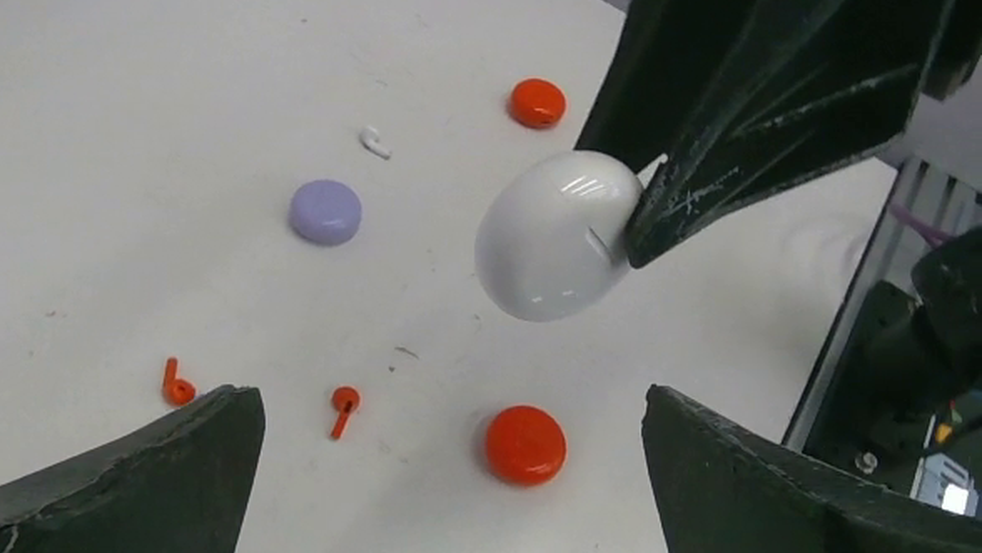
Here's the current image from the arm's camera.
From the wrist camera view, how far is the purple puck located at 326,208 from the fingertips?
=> Close to 0.331 metres.
